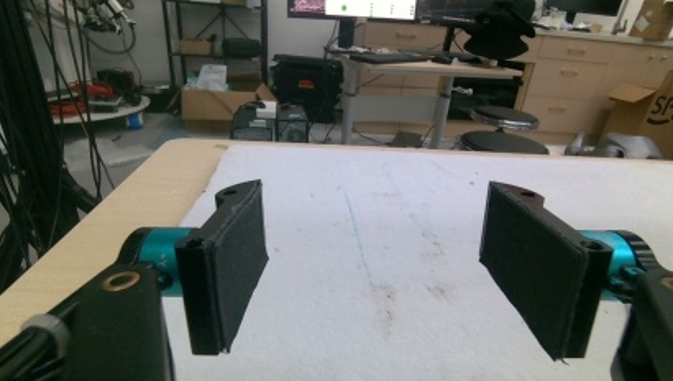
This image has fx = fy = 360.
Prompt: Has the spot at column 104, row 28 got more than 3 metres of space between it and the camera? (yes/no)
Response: no

